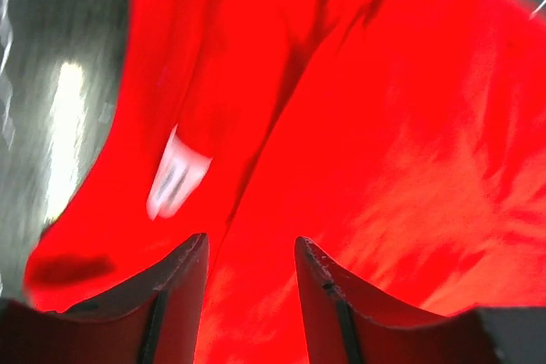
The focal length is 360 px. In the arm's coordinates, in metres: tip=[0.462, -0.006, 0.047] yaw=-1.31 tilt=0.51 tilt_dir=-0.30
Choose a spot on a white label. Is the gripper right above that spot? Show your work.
White label: at (174, 182)
Going straight down, the gripper lands at: (234, 213)
Offset right in the picture ≈ -0.028 m
Offset up in the picture ≈ 0.029 m
Picture right, in the arm's axes = (cos(yaw), sin(yaw)) = (cos(-1.31), sin(-1.31)) = (0.258, -0.966)
Picture up, in the arm's axes = (-sin(yaw), cos(yaw)) = (0.966, 0.258)
Move = offset right × picture right + offset up × picture up = -0.028 × (0.258, -0.966) + 0.029 × (0.966, 0.258) = (0.021, 0.035) m
Goal = tip + move = (0.462, -0.006) + (0.021, 0.035) = (0.483, 0.029) m
Length of the move = √(0.021² + 0.035²) = 0.041 m
Lined up (within 0.02 m)? 0.041 ≥ 0.02, so no
